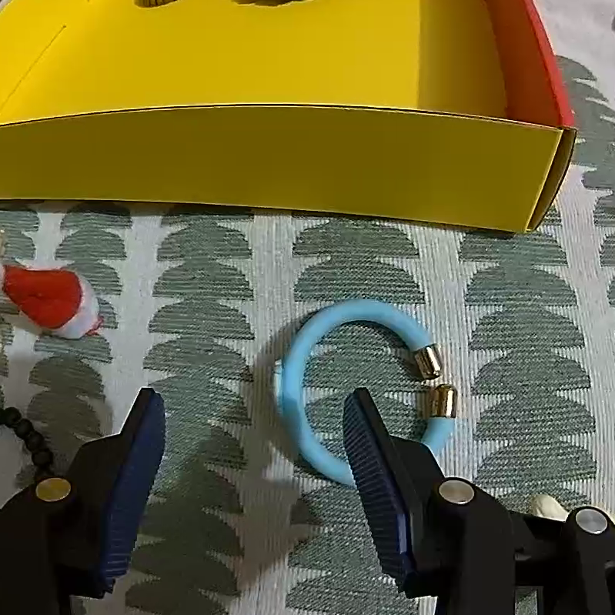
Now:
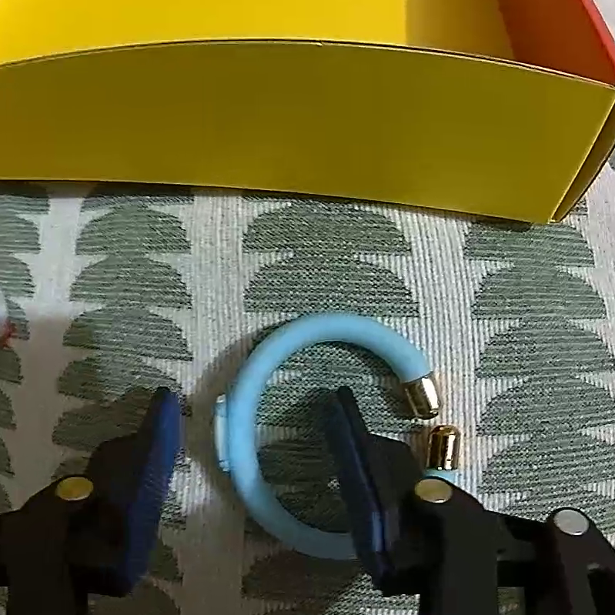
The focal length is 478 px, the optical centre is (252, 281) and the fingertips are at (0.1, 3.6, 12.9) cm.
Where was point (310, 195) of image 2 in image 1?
[343, 214]
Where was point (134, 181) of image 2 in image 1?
[204, 203]
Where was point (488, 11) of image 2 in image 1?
[489, 56]
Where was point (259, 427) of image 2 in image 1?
[305, 388]
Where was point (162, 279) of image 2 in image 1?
[230, 278]
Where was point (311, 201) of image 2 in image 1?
[343, 218]
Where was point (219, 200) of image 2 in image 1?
[274, 218]
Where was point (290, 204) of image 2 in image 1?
[328, 221]
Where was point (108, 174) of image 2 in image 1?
[181, 198]
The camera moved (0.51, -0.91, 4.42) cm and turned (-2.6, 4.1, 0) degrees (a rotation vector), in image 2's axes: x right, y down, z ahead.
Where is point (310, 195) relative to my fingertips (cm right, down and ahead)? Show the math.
Same point in image 1: (343, 214)
Lens distortion: small
Without the rotation = (343, 214) rotated by (2.6, -4.1, 0) degrees = (309, 193)
Shift in y = 193 - 195 = -2 px, too small to triangulate
Estimated depth: about 13.7 cm
Right of the camera = (x - centre x) * depth / focal length = (310 - 252) * 13.7 / 478 = 1.7 cm
Down from the camera = (y - centre y) * depth / focal length = (195 - 281) * 13.7 / 478 = -2.5 cm
Offset = (right, down, depth) - fingertips = (1.7, -2.5, 13.7) - (0.1, 3.6, 12.9) = (1.6, -6.1, 0.8) cm
Between the fingers? no
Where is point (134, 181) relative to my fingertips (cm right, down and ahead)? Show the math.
Same point in image 1: (204, 203)
Lens distortion: too large to triangulate
Estimated depth: about 14.7 cm
Right of the camera: about -3.8 cm
Down from the camera: about -3.2 cm
Offset = (right, down, depth) - fingertips = (-3.8, -3.2, 14.7) - (0.1, 3.6, 12.9) = (-3.9, -6.8, 1.8) cm
Between the fingers? no
